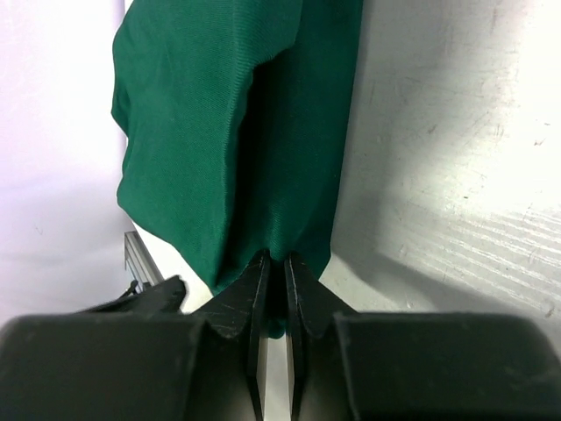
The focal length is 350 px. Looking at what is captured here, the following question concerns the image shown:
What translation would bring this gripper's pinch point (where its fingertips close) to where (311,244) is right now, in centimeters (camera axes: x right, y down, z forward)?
(1.9, -0.2, 1.6)

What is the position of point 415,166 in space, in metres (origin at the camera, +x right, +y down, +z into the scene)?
(0.054, -0.017, 0.136)

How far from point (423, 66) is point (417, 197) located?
50mm

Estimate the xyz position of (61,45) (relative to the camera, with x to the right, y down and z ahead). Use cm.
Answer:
(-37.5, -28.4, 59.0)

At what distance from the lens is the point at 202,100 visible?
16.2 centimetres

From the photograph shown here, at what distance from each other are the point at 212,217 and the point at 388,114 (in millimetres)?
92

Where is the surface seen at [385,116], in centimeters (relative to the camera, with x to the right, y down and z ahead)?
(4.6, -4.0, 14.7)

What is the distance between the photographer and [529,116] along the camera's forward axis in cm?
10.2

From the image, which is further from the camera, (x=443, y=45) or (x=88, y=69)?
(x=88, y=69)

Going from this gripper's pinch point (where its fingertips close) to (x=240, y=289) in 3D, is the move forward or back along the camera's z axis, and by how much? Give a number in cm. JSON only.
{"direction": "back", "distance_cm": 5.2}

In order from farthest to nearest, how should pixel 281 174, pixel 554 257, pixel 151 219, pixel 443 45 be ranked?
pixel 151 219 → pixel 281 174 → pixel 443 45 → pixel 554 257

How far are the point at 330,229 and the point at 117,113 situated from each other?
23.3cm

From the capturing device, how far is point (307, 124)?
0.15m

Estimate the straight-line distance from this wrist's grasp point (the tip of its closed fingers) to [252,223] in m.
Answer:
0.02

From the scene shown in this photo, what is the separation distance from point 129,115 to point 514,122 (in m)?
0.27

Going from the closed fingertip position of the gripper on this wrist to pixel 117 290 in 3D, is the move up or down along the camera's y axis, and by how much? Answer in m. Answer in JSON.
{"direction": "down", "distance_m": 0.168}

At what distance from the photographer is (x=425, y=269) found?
136mm

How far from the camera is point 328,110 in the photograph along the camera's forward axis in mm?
155

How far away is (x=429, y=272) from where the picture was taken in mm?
135

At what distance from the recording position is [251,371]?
0.220 ft

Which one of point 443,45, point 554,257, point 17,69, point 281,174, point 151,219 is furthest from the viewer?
point 17,69

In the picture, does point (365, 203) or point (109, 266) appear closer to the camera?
point (365, 203)

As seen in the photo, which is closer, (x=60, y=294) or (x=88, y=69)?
(x=88, y=69)

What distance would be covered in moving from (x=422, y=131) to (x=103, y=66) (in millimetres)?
668

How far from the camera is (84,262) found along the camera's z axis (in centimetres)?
72.9

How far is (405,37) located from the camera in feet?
0.45

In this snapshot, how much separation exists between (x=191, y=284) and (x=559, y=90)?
36.2 centimetres
